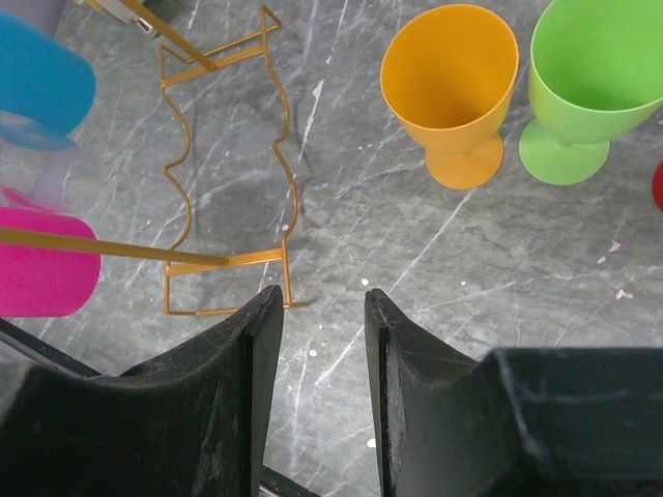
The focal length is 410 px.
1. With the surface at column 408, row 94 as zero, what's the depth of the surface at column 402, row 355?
Something like -216 millimeters.
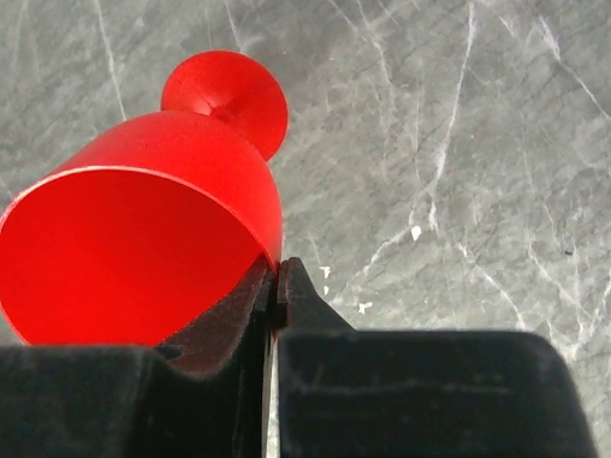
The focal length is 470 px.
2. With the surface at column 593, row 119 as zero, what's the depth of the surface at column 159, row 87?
Something like 73 millimeters.
